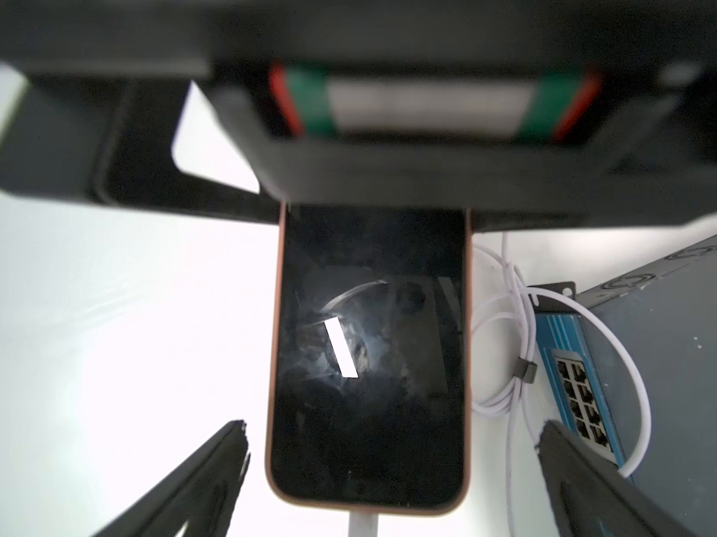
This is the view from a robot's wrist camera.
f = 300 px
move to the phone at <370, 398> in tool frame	left by 1 centimeter, then up by 0 centimeters, then forward by 1 centimeter
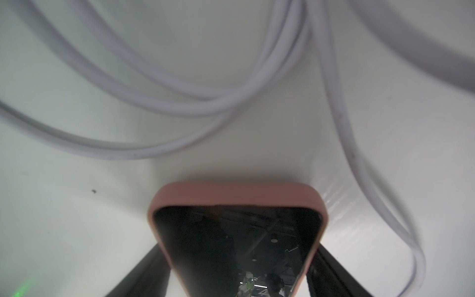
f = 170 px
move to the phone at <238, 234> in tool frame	right by 0 centimeters, then up by 2 centimeters, then back by 1 centimeter
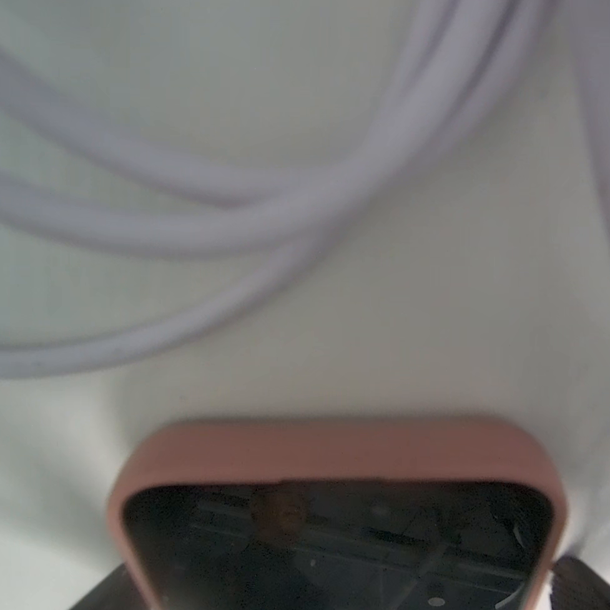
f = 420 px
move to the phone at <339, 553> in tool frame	left by 0 centimeters, then up by 2 centimeters, then back by 1 centimeter
